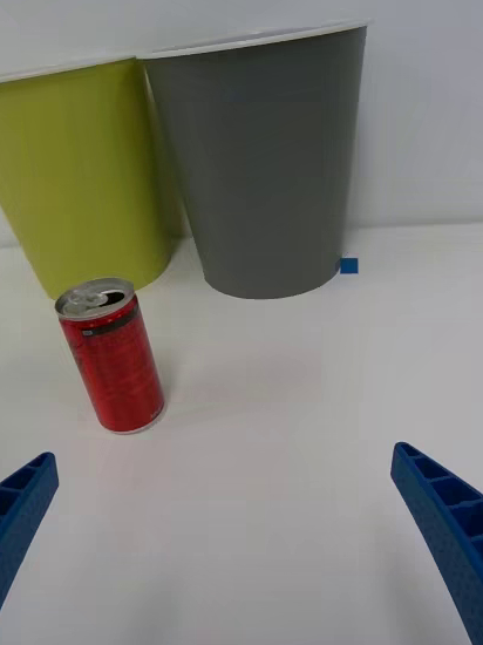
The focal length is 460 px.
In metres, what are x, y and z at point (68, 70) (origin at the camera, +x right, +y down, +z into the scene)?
(-0.142, -0.207, 0.374)

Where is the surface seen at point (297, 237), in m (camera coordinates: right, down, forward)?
(0.052, -0.079, 0.435)

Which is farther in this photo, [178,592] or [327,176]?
[327,176]

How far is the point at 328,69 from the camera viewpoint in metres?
0.36

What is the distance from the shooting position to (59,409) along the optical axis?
36.2 cm

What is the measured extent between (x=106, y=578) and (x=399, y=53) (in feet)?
1.79

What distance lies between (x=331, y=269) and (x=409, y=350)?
138mm

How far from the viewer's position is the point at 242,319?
1.459 feet

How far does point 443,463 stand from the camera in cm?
28.2

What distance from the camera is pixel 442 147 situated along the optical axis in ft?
1.76

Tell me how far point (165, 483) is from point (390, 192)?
0.45 m

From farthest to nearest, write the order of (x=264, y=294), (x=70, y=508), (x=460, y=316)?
1. (x=264, y=294)
2. (x=460, y=316)
3. (x=70, y=508)

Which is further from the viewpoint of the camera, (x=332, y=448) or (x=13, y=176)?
(x=13, y=176)

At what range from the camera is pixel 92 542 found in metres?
0.26

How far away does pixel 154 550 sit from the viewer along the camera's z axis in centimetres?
25.3

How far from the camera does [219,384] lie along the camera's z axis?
369mm

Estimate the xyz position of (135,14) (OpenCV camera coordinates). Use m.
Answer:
(-0.117, -0.339, 0.503)

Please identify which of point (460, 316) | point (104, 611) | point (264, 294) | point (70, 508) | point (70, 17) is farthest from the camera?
point (70, 17)

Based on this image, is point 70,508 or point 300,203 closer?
point 70,508

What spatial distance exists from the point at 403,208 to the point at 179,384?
0.38 m

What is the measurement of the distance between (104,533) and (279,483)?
0.355 feet

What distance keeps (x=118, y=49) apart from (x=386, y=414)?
1.608 feet

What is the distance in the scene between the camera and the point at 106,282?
31.3cm
